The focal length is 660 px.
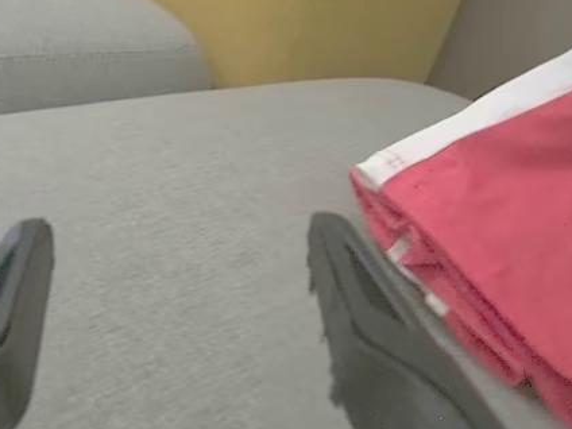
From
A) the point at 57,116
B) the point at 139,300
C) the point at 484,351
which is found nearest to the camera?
the point at 139,300

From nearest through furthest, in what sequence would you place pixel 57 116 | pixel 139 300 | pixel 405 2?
pixel 139 300
pixel 57 116
pixel 405 2

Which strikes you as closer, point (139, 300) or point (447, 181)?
point (139, 300)

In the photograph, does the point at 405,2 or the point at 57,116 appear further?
the point at 405,2

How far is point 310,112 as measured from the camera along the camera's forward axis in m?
0.508

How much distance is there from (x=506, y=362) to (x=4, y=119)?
0.299 metres

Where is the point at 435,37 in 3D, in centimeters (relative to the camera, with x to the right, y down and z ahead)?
(18.7, -22.7, 87.1)

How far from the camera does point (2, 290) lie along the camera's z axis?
84 millimetres

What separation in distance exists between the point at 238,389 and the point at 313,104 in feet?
1.098

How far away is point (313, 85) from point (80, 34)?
8.95 inches

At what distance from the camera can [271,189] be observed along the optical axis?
365mm

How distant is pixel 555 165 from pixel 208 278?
0.557 feet

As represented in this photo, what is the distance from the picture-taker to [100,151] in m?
0.358

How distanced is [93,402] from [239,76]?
0.596 meters

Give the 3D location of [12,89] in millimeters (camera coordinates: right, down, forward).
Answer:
(-238, -109, 545)

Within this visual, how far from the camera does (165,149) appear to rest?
38.1cm

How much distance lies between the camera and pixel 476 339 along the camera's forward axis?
0.960ft

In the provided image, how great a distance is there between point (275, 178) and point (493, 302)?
5.48 inches

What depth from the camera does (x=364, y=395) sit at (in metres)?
0.084

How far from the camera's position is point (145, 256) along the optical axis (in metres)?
0.280

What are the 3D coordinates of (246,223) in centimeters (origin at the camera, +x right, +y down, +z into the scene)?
(-2.0, 0.4, 32.6)

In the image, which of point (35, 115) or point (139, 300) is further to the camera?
point (35, 115)

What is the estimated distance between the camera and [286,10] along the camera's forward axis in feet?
2.346
